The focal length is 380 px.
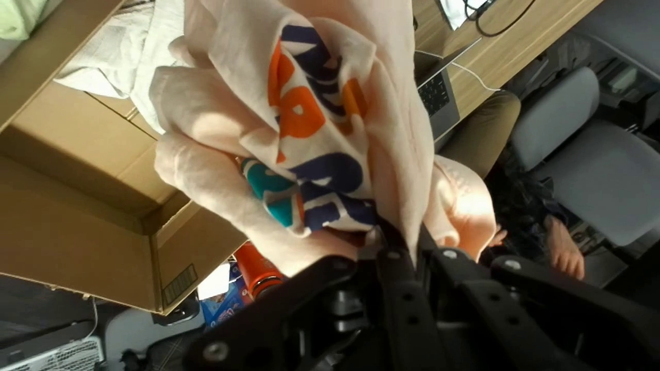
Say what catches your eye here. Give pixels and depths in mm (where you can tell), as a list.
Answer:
- peach cloth [397, 103]
- whitish cloth [120, 56]: 593 mm
- box [62, 222]: 609 mm

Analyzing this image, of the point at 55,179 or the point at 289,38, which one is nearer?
the point at 289,38

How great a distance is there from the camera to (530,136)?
6.054 ft

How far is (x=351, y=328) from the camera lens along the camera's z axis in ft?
0.400

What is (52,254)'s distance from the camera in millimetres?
547

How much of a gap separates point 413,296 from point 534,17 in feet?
3.803

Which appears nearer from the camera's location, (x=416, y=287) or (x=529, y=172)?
(x=416, y=287)

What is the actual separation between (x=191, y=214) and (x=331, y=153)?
650 mm

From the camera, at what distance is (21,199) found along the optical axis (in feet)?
1.889

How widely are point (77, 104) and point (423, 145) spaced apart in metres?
0.675

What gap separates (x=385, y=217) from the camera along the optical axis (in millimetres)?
140

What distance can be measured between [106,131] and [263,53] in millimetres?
653

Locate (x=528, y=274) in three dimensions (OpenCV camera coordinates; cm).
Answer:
(6.0, 2.6, 11.4)

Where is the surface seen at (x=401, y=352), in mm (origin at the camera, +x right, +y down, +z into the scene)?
(14, 33, 76)

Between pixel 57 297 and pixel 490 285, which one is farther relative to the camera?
pixel 57 297

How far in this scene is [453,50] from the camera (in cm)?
95.1

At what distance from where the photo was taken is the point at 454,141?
1.221 meters

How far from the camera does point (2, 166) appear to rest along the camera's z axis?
23.68 inches
